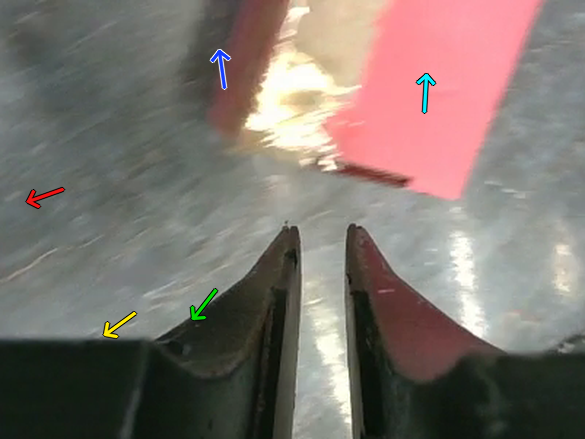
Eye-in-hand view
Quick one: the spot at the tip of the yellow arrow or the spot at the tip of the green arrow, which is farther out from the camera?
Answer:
The spot at the tip of the yellow arrow
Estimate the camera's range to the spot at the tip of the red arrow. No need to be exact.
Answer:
Around 16 centimetres
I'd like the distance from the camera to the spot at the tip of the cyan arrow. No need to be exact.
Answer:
Around 16 centimetres
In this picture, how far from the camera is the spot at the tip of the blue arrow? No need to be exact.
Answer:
Around 16 centimetres
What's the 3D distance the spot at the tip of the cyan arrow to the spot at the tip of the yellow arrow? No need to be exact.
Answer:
Around 12 centimetres
